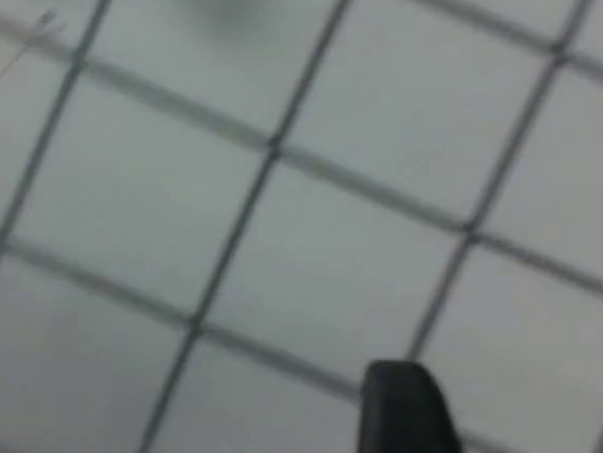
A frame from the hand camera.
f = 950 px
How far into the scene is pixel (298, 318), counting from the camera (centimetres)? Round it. Pixel (298, 318) sits about 22 centimetres away.
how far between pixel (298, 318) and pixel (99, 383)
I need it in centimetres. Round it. It comes to 5 centimetres.
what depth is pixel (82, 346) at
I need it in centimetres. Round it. I'd say 21 centimetres.
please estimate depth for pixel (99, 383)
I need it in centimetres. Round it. I'd estimate 21 centimetres.
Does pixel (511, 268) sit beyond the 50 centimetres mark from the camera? No
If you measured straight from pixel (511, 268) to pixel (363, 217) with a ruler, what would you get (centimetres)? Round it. Looks like 4 centimetres.
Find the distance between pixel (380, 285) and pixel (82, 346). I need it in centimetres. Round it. Close to 7 centimetres.
